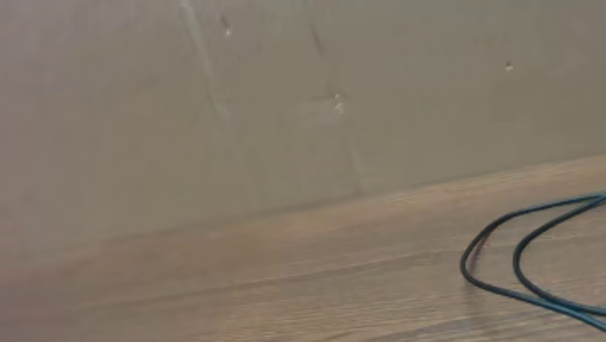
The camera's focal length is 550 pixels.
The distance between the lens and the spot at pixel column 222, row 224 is 28.5 in.
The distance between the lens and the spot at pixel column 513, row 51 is 21.6 in.
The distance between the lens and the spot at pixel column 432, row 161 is 24.3 in.
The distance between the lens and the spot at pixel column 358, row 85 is 24.2 in.
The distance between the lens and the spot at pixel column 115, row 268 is 27.6 in.
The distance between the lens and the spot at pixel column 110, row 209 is 30.6 in.
